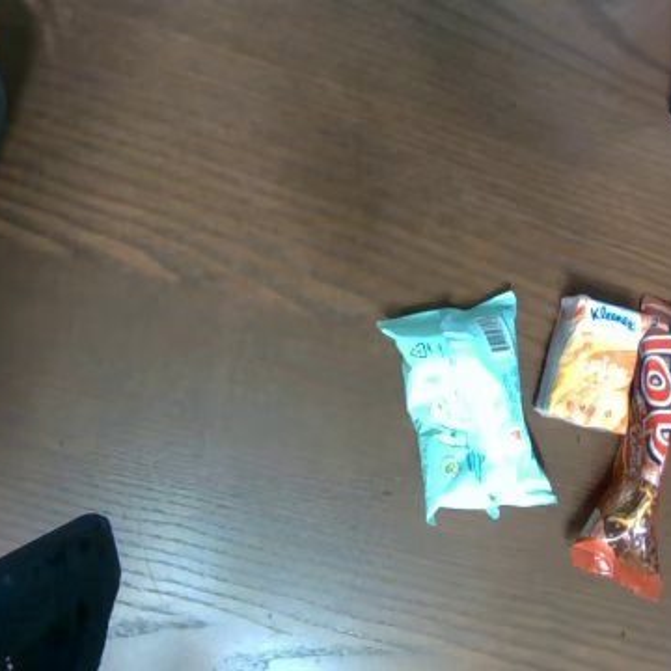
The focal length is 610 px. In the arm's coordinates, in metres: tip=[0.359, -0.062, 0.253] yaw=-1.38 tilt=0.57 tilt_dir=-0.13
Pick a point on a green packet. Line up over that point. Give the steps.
Green packet: pixel (457, 343)
Where the gripper would land: (309, 431)
Error right in the picture ≈ 0.078 m
Error up in the picture ≈ 0.050 m
Picture right, in the arm's axes = (cos(yaw), sin(yaw)) = (cos(-1.38), sin(-1.38)) = (0.190, -0.982)
Picture up, in the arm's axes = (-sin(yaw), cos(yaw)) = (0.982, 0.190)
Move = error right × picture right + error up × picture up = 0.078 × (0.190, -0.982) + 0.050 × (0.982, 0.190) = (0.064, -0.067) m
Target = tip + move = (0.359, -0.062) + (0.064, -0.067) = (0.423, -0.129) m
Distance to move = √(0.064² + (-0.067)²) = 0.093 m
Lined up before the move (within 0.02 m)? 0.093 ≥ 0.02, so no
